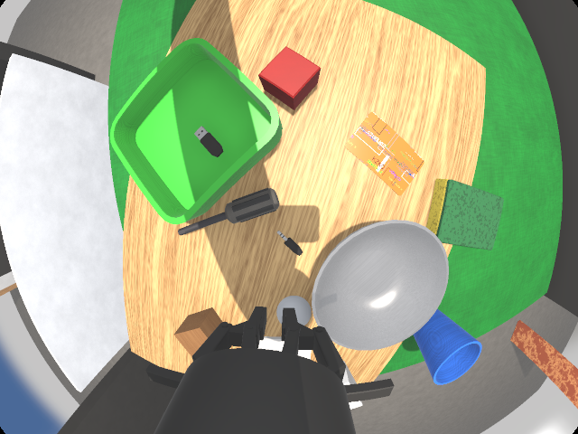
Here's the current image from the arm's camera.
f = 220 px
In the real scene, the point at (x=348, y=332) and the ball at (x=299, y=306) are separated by three inches, point to point.
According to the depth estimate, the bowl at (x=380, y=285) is ten inches from the camera.
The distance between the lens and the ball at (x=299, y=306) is nine inches.
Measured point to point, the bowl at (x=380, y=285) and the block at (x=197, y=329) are nine inches apart.
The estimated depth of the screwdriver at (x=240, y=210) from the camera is nine inches.
